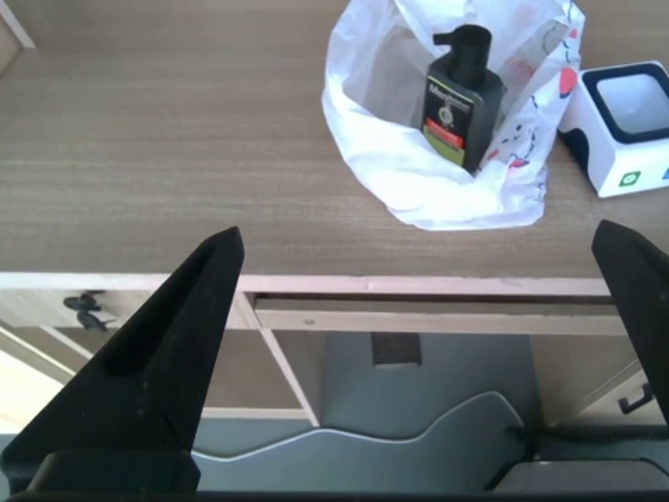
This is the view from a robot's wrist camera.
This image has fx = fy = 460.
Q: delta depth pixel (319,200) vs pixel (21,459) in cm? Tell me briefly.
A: From the camera, pixel (319,200) is more distant than pixel (21,459) by 35.7 centimeters.
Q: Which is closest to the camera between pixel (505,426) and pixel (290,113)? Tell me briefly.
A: Checking pixel (505,426) against pixel (290,113), the one with less depth is pixel (290,113).
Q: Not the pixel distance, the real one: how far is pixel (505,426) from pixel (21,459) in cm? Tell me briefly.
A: A straight line from pixel (505,426) to pixel (21,459) would be 102.2 centimeters long.
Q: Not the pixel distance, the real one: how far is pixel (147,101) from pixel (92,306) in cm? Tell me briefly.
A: Pixel (147,101) and pixel (92,306) are 23.0 centimeters apart.
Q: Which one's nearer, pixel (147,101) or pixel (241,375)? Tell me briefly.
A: Of pixel (147,101) and pixel (241,375), the lower depth value goes to pixel (147,101).
